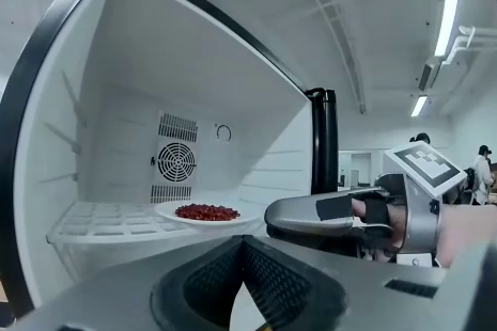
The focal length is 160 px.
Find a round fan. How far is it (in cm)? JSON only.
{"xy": [175, 158], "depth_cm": 32.2}
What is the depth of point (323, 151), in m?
0.294
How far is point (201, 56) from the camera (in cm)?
19.1
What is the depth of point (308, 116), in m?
0.307
